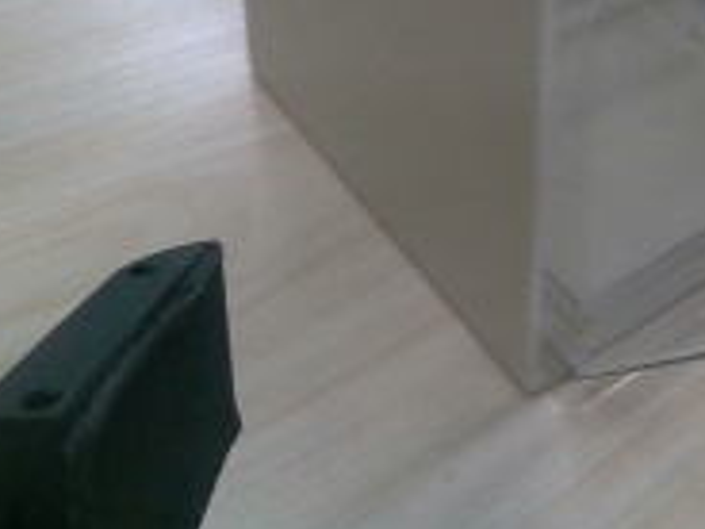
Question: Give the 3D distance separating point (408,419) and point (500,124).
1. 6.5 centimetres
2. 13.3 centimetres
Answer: 1

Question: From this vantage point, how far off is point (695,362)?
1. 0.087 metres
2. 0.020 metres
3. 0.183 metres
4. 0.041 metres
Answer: 3

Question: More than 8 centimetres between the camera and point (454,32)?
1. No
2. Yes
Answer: 2

